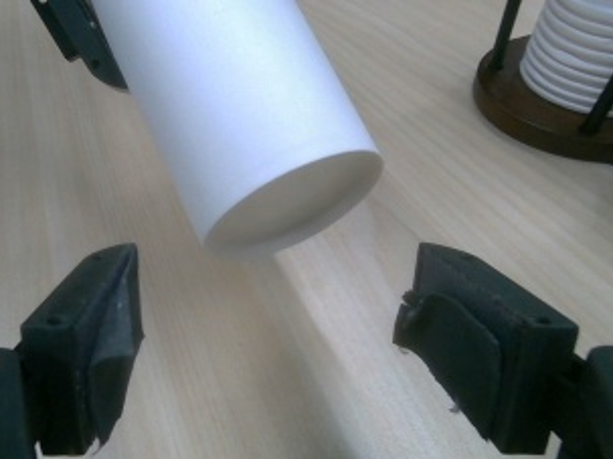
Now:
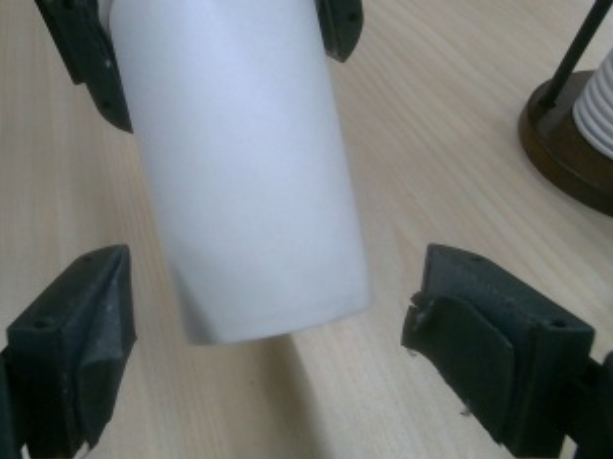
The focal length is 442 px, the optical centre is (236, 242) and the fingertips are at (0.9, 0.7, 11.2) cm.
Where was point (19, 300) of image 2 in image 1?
[16, 302]
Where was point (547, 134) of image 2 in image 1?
[499, 93]
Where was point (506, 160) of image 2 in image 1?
[465, 122]
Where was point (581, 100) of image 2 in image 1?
[525, 57]
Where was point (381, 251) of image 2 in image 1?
[354, 215]
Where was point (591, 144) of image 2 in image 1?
[539, 95]
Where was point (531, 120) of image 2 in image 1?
[483, 84]
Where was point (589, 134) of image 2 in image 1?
[536, 86]
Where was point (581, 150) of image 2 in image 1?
[532, 102]
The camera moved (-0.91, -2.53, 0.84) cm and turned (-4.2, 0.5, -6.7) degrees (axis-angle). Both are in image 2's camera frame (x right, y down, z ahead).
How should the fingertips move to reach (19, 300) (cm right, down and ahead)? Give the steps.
In image 1: (16, 302)
Lens distortion: small
With the camera's turn undone = (16, 302) rotated by (4.2, -0.5, 6.7) degrees = (9, 243)
Parallax in y = 243 - 300 = -57 px
Pixels from centre = 243 - 242 = 1 px
Depth = (focal length * move down - pixels from centre * move ahead) / parallax = (442 * (-2.53) - 1 * 0.84) / (-57) = (-1118.26 - 0.84) / (-57) = -1119.1 / (-57) = 19.6 cm
Right of the camera = (x - centre x) * depth / focal length = (19 - 236) * 19.6 / 442 = -9.6 cm
Down from the camera = (y - centre y) * depth / focal length = (300 - 242) * 19.6 / 442 = 2.6 cm
From the fingertips = (right, down, depth) - fingertips = (-9.6, 2.6, 19.6) - (0.9, 0.7, 11.2) = (-10.5, 1.9, 8.4) cm
If I closed now, would that point be between the fingertips? no
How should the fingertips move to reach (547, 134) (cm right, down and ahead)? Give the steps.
In image 1: (499, 93)
Lens distortion: small
With the camera's turn undone = (499, 93) rotated by (4.2, -0.5, 6.7) degrees = (518, 89)
Parallax in y = 89 - 134 = -45 px
Pixels from centre = 89 - 242 = -153 px
Depth = (focal length * move down - pixels from centre * move ahead) / parallax = (442 * (-2.53) - (-153) * 0.84) / (-45) = (-1118.26 - (-128.52)) / (-45) = -989.74 / (-45) = 22.0 cm
Right of the camera ≈ 15.7 cm
Down from the camera ≈ -5.5 cm
From the fingertips = (right, down, depth) - fingertips = (15.7, -5.5, 22.0) - (0.9, 0.7, 11.2) = (14.8, -6.2, 10.8) cm
If I closed now, would that point be between the fingertips? no
